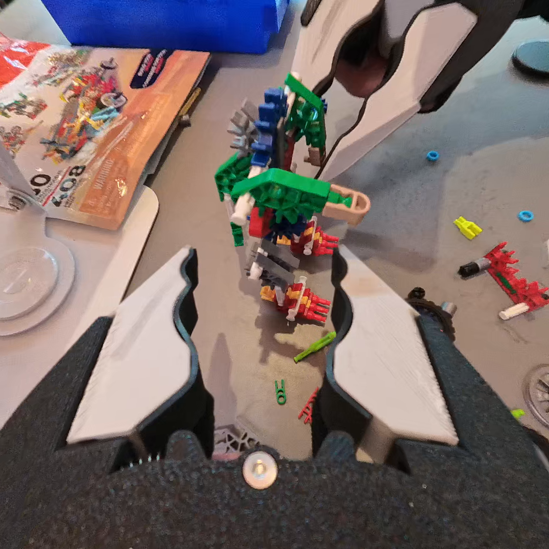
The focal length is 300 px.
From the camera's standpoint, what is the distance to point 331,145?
293 millimetres

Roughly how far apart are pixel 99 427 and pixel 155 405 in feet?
0.037

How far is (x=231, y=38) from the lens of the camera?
13.80 inches

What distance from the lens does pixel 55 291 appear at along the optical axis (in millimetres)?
225

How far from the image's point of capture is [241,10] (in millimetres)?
321

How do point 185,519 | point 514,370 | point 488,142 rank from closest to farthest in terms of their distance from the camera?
point 185,519 < point 514,370 < point 488,142

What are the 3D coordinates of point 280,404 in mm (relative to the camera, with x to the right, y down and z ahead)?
(2, 86, 193)

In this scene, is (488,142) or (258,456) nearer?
(258,456)

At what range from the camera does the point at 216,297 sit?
0.746 ft

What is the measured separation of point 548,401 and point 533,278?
0.088 m

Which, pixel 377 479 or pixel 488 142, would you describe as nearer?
pixel 377 479

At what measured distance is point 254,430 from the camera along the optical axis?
18.7 centimetres

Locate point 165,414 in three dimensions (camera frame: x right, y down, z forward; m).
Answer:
(-0.024, 0.030, 0.063)

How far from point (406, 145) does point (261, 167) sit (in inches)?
9.15

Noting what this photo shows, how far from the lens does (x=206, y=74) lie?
0.352 m

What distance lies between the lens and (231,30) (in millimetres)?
343

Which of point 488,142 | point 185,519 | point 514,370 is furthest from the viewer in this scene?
point 488,142

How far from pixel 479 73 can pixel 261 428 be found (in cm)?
41.6

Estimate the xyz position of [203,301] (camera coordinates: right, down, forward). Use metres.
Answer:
(-0.056, 0.021, 0.227)

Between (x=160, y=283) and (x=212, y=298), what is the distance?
4.91 inches

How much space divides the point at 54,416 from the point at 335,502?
59mm

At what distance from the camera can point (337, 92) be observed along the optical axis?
0.328m
